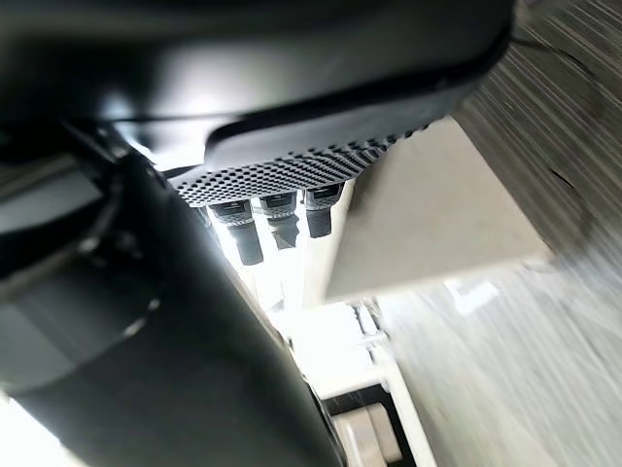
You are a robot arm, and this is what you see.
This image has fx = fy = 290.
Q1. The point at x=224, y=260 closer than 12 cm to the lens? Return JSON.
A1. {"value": true}

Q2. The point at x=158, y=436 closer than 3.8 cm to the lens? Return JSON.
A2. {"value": false}

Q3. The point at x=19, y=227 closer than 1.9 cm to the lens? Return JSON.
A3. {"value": false}

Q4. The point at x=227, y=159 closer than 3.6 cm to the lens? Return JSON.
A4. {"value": false}

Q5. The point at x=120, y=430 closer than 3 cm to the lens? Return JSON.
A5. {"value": false}

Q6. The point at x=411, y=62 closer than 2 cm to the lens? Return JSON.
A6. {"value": false}

